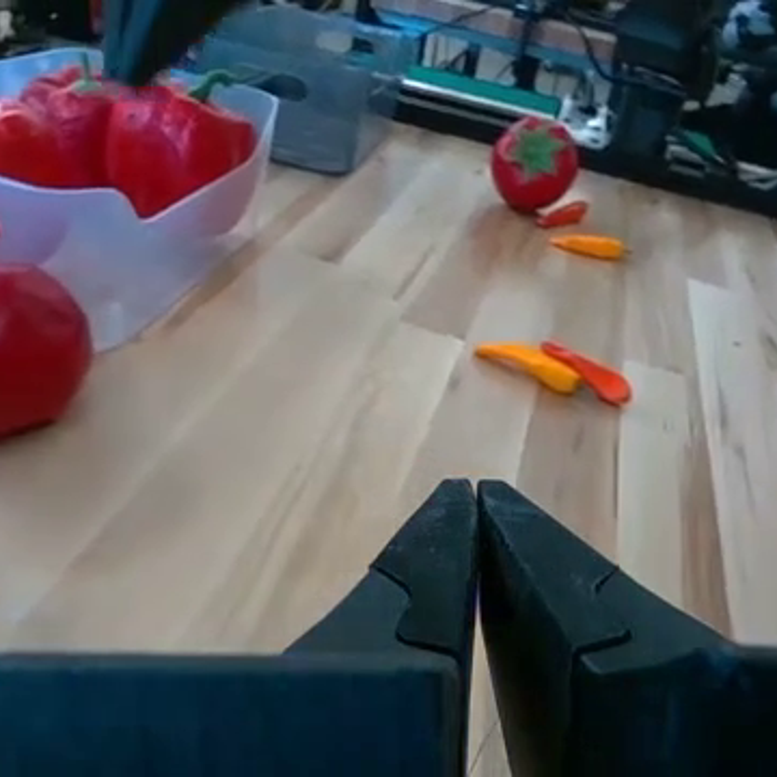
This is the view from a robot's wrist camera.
- Is the red pepper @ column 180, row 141 right or left of the gripper's fingertips from this viewpoint?
= left
- i'm wondering: would 600mm forward take the fingertips past the red pepper?
= Yep.
